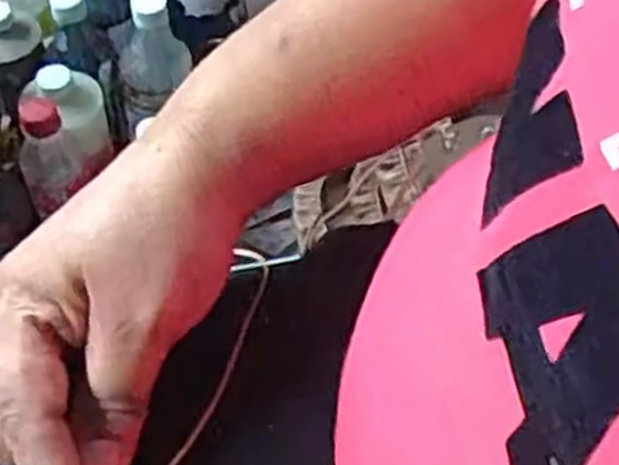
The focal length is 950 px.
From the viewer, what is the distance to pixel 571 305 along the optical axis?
18.6cm

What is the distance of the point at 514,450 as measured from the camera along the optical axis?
0.199 meters

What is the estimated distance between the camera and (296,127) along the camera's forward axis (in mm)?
313

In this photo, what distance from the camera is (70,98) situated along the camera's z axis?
827mm

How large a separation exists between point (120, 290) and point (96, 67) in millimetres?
619

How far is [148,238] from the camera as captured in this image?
295mm

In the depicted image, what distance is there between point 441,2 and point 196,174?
98 millimetres

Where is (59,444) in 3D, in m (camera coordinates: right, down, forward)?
(-0.074, 0.062, 0.286)

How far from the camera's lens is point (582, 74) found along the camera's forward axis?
190mm

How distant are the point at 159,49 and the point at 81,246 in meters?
0.600

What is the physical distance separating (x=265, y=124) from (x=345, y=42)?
38 mm

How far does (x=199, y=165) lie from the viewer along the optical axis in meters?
0.302

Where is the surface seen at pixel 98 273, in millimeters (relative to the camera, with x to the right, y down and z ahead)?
(-64, 12, 293)

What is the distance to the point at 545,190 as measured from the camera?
0.194 meters

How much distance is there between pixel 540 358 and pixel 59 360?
159mm

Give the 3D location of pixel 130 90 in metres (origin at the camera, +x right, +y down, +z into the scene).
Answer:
(-0.168, -0.133, 0.891)

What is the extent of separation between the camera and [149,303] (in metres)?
0.295

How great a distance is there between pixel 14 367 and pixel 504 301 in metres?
0.154
